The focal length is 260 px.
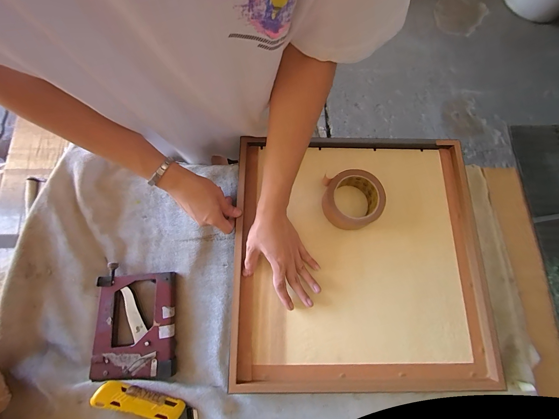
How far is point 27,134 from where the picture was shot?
0.504m

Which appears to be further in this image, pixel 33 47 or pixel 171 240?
pixel 171 240

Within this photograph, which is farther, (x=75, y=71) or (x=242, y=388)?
(x=242, y=388)

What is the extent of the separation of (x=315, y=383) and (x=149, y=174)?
424 millimetres

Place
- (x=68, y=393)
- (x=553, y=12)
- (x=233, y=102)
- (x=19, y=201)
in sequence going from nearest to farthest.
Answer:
(x=233, y=102) < (x=68, y=393) < (x=19, y=201) < (x=553, y=12)

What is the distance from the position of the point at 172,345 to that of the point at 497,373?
53.8cm

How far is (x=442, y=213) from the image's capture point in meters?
0.504

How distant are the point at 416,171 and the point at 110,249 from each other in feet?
1.991

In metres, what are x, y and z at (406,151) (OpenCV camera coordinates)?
(0.263, -0.119, 0.532)

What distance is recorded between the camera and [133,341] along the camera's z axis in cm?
42.1

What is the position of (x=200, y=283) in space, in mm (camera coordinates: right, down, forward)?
(-141, 134, 463)

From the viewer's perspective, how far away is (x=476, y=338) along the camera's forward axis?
44.9 centimetres

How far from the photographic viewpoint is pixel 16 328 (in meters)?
0.409

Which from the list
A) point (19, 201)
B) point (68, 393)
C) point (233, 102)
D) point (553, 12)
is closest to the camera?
point (233, 102)

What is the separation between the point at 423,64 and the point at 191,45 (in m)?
1.724

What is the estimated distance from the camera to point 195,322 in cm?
44.6

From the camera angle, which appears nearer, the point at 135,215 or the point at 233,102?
the point at 233,102

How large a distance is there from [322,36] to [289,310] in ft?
1.293

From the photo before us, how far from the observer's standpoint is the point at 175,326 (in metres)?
0.441

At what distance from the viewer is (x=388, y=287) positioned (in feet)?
1.541

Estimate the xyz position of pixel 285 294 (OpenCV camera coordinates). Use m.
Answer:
(0.010, 0.144, 0.436)

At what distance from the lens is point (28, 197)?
46.6cm

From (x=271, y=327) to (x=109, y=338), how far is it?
0.265 m
